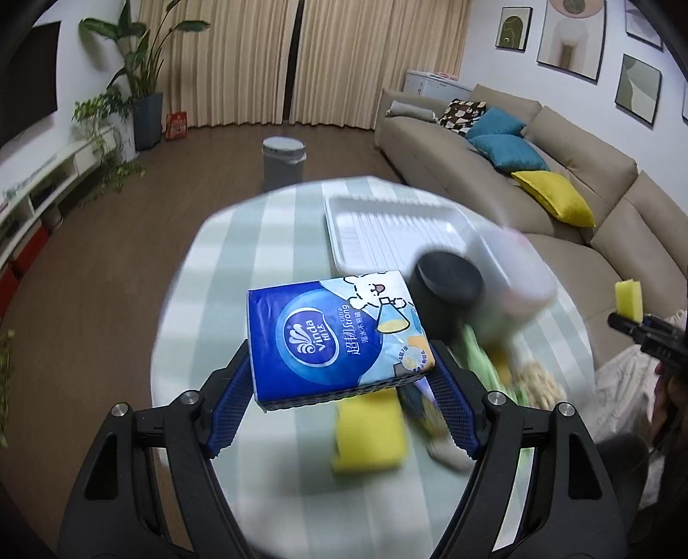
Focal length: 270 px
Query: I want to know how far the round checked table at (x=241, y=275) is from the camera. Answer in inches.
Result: I'd say 12.8 inches.
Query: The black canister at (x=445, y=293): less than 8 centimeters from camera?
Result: no
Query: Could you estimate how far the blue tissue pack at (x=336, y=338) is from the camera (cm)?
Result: 10.0 centimeters or so.
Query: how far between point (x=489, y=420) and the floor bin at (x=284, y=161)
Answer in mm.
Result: The distance is about 1294 millimeters.
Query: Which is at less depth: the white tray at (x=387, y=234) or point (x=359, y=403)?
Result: Point (x=359, y=403), it seems.
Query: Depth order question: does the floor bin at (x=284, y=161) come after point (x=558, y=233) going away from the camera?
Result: yes
